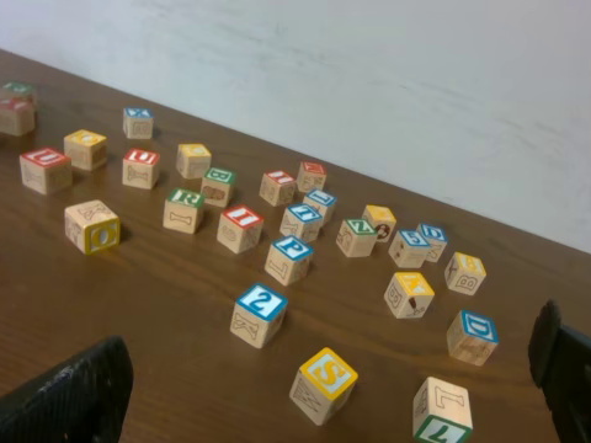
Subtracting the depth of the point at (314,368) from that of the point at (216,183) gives 17.0 centimetres.
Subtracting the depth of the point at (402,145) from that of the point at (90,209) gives -24.0 centimetres.
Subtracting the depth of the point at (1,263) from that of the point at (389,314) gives 5.5 centimetres.
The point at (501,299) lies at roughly 42.8 centimetres from the camera.
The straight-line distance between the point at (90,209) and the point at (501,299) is 41.8 centimetres.
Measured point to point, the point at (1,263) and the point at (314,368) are 24.4 centimetres apart.
